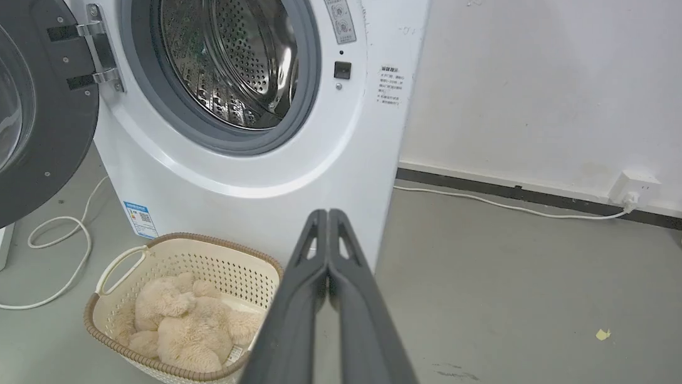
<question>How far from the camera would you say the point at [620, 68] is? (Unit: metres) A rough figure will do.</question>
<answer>About 0.77 m.</answer>
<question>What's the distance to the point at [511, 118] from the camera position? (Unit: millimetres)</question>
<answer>The camera is 898 mm from the point at [511, 118].</answer>
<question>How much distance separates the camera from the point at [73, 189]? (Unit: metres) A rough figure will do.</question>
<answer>It's 0.94 m away.</answer>
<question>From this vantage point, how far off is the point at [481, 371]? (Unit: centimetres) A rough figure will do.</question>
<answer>Estimated at 58 cm.</answer>
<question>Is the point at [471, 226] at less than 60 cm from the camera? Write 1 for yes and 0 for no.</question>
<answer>0</answer>
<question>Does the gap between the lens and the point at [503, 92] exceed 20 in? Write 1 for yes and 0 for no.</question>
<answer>1</answer>
